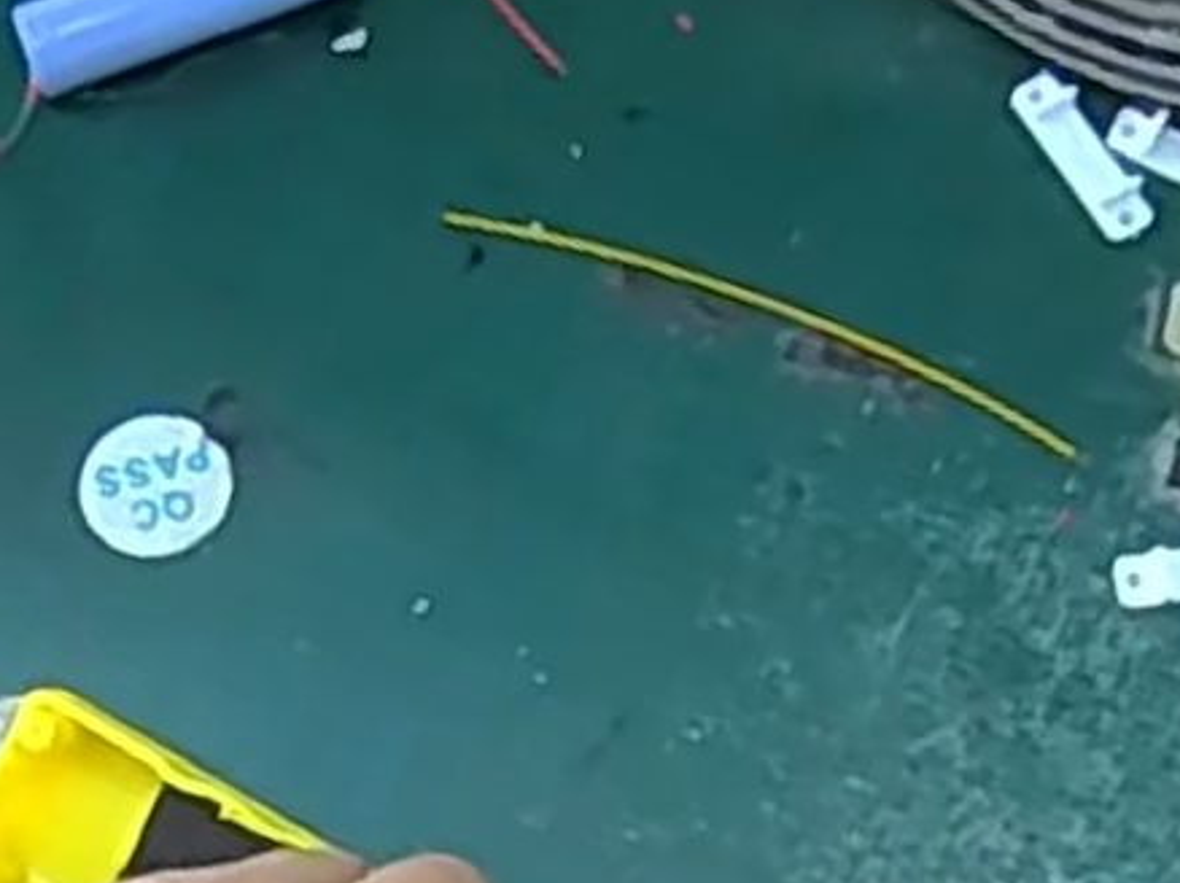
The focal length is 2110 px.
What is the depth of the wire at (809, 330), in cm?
40.3
